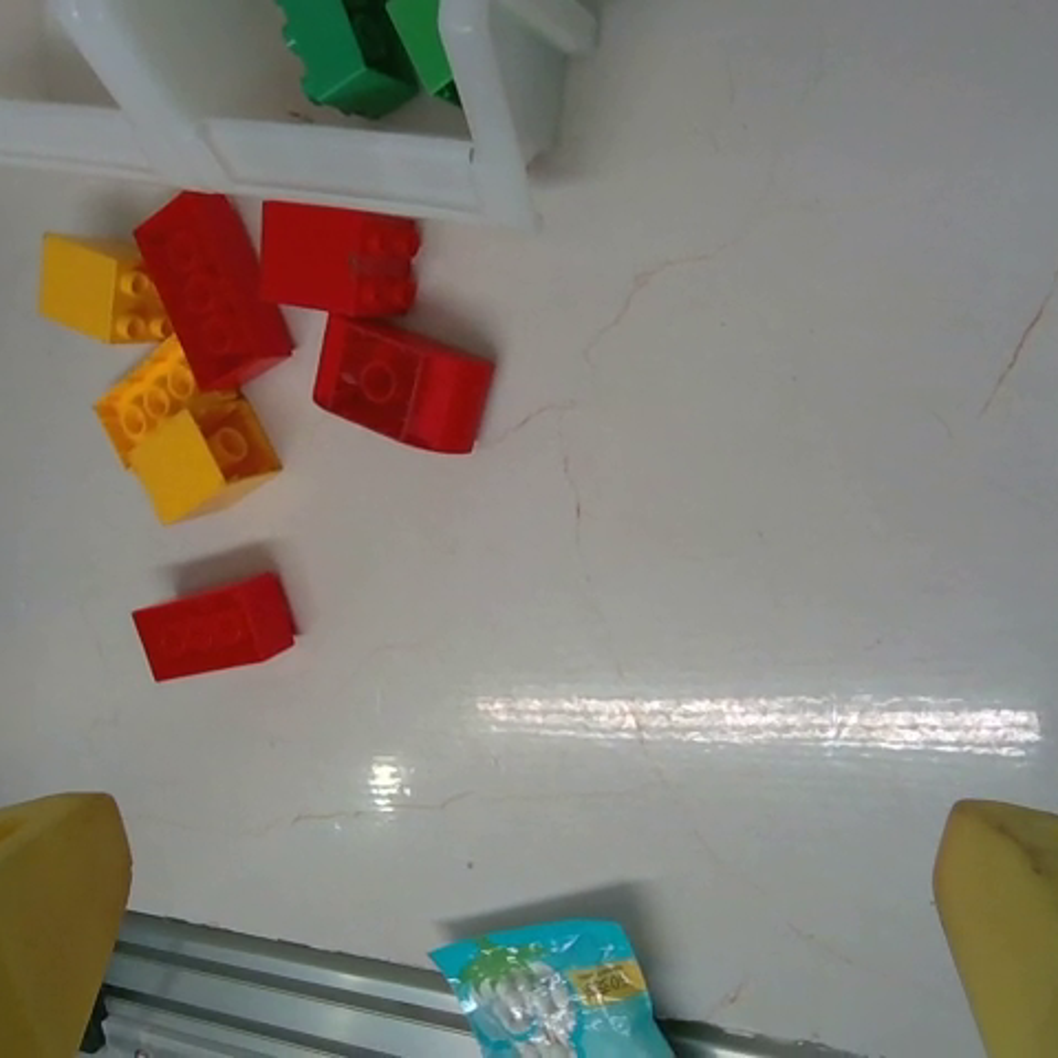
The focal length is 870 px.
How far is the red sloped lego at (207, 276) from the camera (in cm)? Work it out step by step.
Actual size ≈ 6.7 cm
Edges: (173, 199), (253, 378)
Size in pixels = √((253 − 173)² + (378 − 199)²) = 196 px
Distance from the camera = focal length × actual size / size in pixels = 870 × 6.7 / 196 = 29.7 cm
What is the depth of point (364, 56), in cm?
24.8
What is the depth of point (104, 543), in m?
0.388
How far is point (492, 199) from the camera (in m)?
0.236
